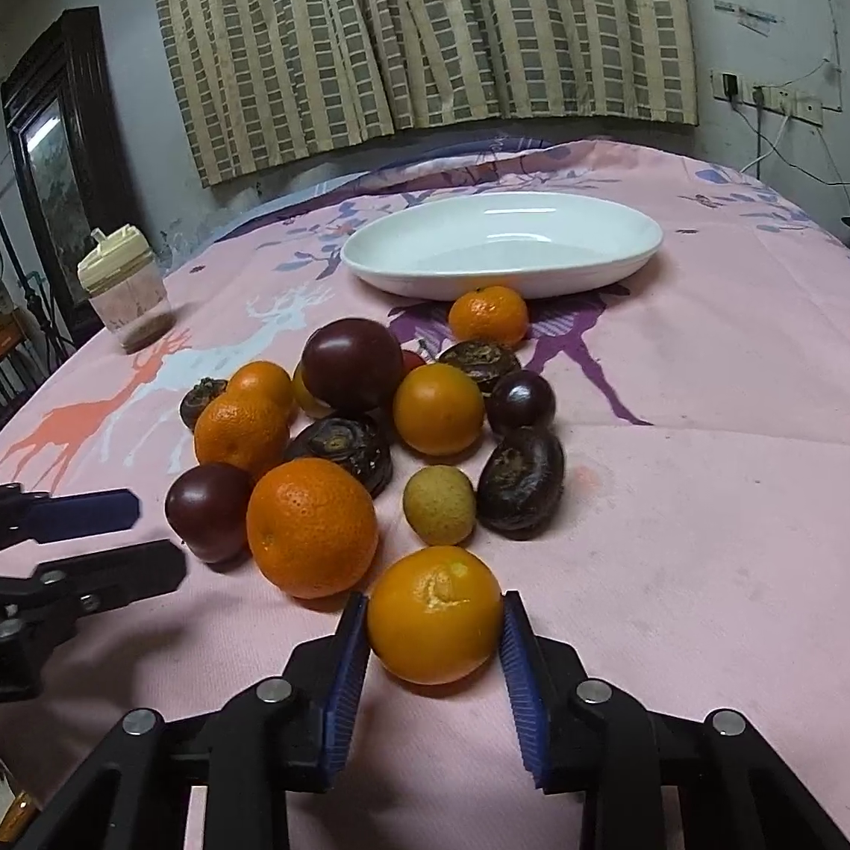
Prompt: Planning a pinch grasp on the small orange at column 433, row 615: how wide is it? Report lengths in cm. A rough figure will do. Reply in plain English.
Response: The physical width of the small orange at column 433, row 615 comes out to 3 centimetres.

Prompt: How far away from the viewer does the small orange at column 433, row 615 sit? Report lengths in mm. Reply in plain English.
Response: The camera is separated from the small orange at column 433, row 615 by 103 millimetres.

